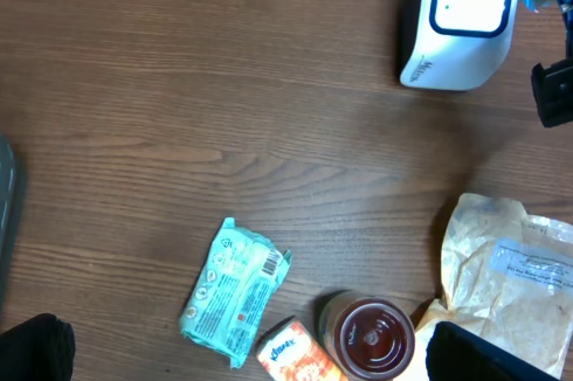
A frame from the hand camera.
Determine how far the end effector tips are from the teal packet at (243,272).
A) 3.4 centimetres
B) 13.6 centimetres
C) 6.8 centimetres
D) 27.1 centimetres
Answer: D
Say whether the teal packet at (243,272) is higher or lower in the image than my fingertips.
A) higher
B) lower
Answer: A
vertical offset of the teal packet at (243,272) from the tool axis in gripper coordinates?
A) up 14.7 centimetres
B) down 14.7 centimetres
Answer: B
